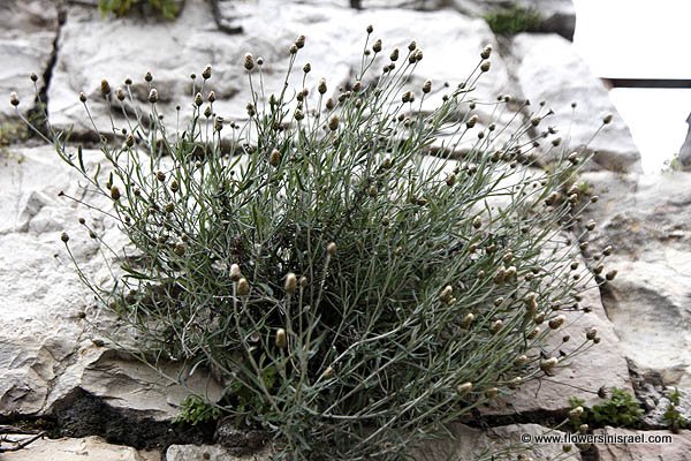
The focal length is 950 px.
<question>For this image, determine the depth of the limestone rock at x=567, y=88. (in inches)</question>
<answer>83.6 inches</answer>
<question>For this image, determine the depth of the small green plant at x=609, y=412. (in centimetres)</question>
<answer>157.1 centimetres</answer>
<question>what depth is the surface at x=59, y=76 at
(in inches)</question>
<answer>80.1 inches</answer>
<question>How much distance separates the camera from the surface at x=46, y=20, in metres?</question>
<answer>2.151 metres</answer>
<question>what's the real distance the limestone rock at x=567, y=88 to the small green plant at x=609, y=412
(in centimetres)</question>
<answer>83.0 centimetres</answer>
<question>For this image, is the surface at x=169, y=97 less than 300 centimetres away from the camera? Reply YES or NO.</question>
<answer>YES</answer>
